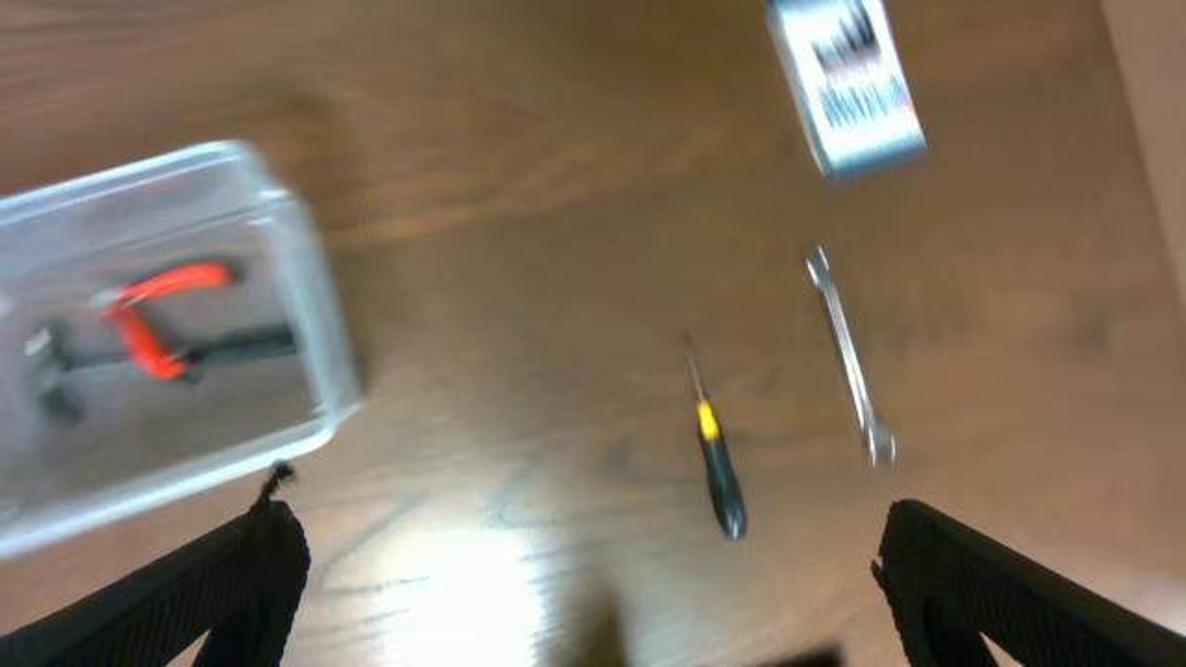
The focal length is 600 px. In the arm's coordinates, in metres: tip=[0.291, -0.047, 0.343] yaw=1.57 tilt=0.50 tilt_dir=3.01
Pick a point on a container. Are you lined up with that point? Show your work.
Container: at (188, 206)
Going straight down, the gripper lands at: (557, 407)
Error right in the image ≈ -0.260 m
Error up in the image ≈ 0.141 m
Image right, in the arm's axes = (cos(yaw), sin(yaw)) = (cos(1.57), sin(1.57)) = (0.001, 1.000)
Image up, in the arm's axes = (-sin(yaw), cos(yaw)) = (-1.000, 0.001)
Move = error right × image right + error up × image up = -0.260 × (0.001, 1.000) + 0.141 × (-1.000, 0.001) = (-0.141, -0.260) m
Goal = tip + move = (0.291, -0.047) + (-0.141, -0.260) = (0.150, -0.307) m
Length of the move = √((-0.141)² + (-0.260)²) = 0.296 m
Lined up (within 0.02 m)? 0.296 ≥ 0.02, so no
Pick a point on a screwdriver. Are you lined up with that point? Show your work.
Screwdriver: at (718, 465)
Going straight down, the gripper lands at: (557, 407)
Error right in the image ≈ 0.117 m
Error up in the image ≈ -0.042 m
Image right, in the arm's axes = (cos(yaw), sin(yaw)) = (cos(1.57), sin(1.57)) = (0.001, 1.000)
Image up, in the arm's axes = (-sin(yaw), cos(yaw)) = (-1.000, 0.001)
Move = error right × image right + error up × image up = 0.117 × (0.001, 1.000) + (-0.042) × (-1.000, 0.001) = (0.042, 0.117) m
Goal = tip + move = (0.291, -0.047) + (0.042, 0.117) = (0.333, 0.070) m
Length of the move = √(0.042² + 0.117²) = 0.124 m
Lined up (within 0.02 m)? 0.124 ≥ 0.02, so no
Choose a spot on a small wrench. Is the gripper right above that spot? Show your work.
Small wrench: at (879, 438)
Going straight down, the gripper lands at: (557, 407)
Error right in the image ≈ 0.246 m
Error up in the image ≈ -0.023 m
Image right, in the arm's axes = (cos(yaw), sin(yaw)) = (cos(1.57), sin(1.57)) = (0.001, 1.000)
Image up, in the arm's axes = (-sin(yaw), cos(yaw)) = (-1.000, 0.001)
Move = error right × image right + error up × image up = 0.246 × (0.001, 1.000) + (-0.023) × (-1.000, 0.001) = (0.023, 0.246) m
Goal = tip + move = (0.291, -0.047) + (0.023, 0.246) = (0.314, 0.199) m
Length of the move = √(0.023² + 0.246²) = 0.247 m
Lined up (within 0.02 m)? 0.247 ≥ 0.02, so no
